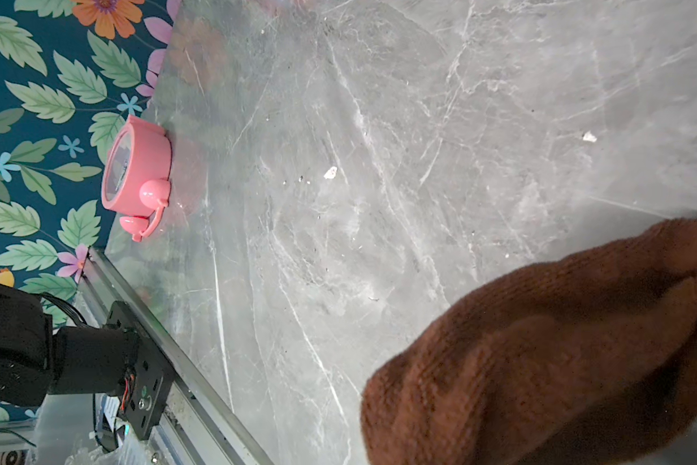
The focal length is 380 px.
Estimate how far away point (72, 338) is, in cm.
37.1
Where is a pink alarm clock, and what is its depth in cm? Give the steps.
Position in the image: (135, 174)
Endpoints: (129, 233), (146, 121)
Apparent span = √((146 - 129)² + (233 - 121)²) = 113 px
Physical span ≈ 13.7 cm
Depth = focal length × physical span / apparent span = 380 × 13.7 / 113 = 46.1 cm
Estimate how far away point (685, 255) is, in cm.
12.2
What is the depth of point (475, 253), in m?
0.193
